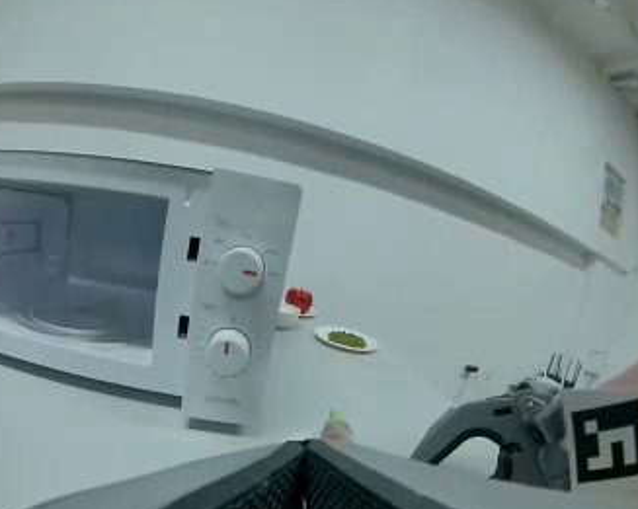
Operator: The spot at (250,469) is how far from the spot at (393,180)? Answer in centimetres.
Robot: Looks like 156.6 cm.
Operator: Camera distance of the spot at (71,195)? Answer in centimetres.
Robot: Depth: 45.3 cm.
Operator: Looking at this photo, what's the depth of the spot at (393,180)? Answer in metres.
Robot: Estimated at 1.516 m.
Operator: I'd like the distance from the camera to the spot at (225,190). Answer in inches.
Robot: It's about 9.6 in away.
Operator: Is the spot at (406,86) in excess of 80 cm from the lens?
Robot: Yes.
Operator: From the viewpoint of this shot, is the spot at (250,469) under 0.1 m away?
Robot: Yes.
